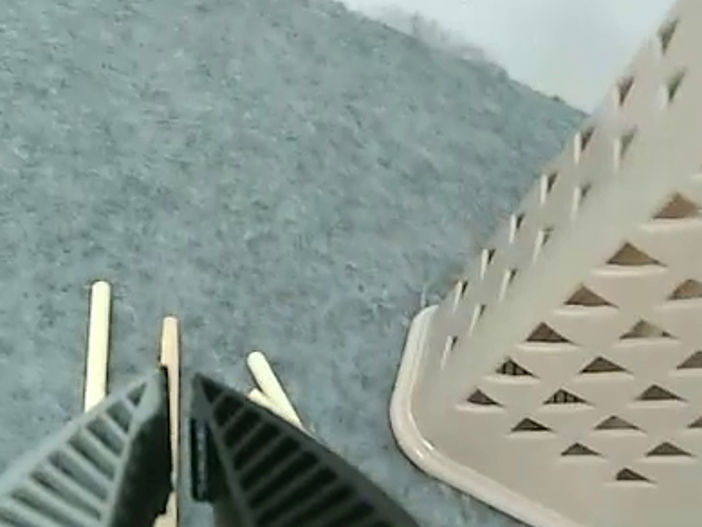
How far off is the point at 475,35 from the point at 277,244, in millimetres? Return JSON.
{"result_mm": 180}
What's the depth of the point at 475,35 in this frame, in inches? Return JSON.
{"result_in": 16}
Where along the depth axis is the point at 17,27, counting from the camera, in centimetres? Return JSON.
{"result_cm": 30}
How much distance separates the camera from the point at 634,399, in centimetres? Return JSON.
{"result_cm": 21}
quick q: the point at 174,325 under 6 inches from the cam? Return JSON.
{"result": false}
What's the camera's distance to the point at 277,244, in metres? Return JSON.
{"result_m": 0.29}
